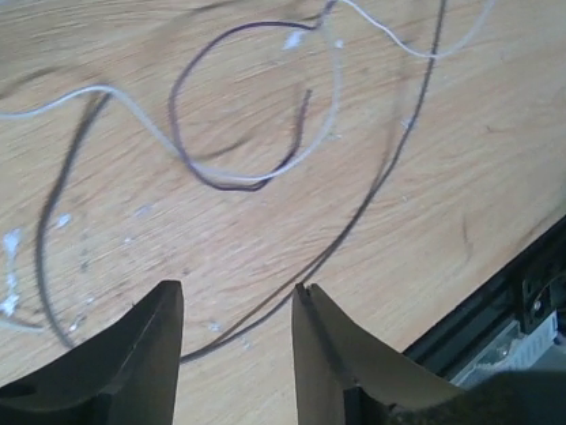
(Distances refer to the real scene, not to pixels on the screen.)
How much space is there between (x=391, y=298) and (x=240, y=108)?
0.639 feet

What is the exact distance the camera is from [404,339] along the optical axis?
0.422m

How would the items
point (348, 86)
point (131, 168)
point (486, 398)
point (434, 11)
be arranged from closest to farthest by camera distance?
point (486, 398) → point (131, 168) → point (348, 86) → point (434, 11)

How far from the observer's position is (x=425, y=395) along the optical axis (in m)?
0.070

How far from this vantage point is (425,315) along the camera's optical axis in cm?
43.4

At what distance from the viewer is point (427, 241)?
417 millimetres

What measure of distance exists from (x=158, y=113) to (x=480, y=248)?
32.2cm

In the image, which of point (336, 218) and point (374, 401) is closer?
point (374, 401)

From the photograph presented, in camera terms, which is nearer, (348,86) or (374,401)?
(374,401)

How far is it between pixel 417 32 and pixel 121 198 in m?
0.233

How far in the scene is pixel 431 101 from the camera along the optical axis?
39.1 centimetres

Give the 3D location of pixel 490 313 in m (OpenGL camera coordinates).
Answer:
(0.187, -0.092, -0.494)

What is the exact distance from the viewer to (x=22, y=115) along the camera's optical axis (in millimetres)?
217

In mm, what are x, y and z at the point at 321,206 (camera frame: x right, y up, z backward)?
(24, 4, -339)

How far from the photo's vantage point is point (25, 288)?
0.228 meters

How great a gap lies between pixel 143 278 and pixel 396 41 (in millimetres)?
224

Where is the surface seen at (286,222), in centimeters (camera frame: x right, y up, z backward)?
(0.1, -0.6, -32.2)

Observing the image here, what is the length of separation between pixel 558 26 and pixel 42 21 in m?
0.437

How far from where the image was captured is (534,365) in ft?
1.831

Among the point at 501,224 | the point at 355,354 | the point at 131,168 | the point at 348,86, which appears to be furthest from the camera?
the point at 501,224

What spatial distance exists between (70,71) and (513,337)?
1.525 ft

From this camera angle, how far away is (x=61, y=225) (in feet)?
0.770

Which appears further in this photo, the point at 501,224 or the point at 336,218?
the point at 501,224
